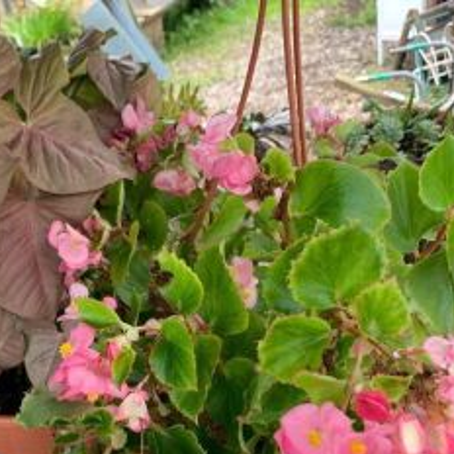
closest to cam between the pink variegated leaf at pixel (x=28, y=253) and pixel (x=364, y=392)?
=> It looks like pixel (x=364, y=392) is nearer.
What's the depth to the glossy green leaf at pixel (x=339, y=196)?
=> I'd say 118.7cm.
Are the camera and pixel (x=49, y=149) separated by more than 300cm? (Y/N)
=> N
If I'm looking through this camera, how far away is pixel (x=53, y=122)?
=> 128.8cm from the camera.
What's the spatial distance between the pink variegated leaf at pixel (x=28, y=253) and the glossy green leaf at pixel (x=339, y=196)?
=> Roughly 33.3cm.
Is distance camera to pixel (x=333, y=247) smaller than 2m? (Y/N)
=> Y
